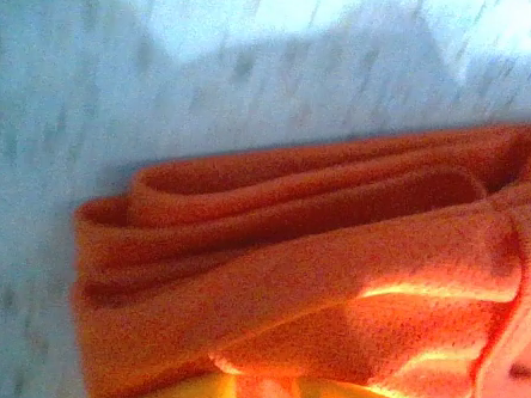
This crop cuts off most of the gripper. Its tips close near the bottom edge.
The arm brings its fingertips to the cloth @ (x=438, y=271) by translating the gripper 3.2 cm right, 2.6 cm up and 0.6 cm forward.
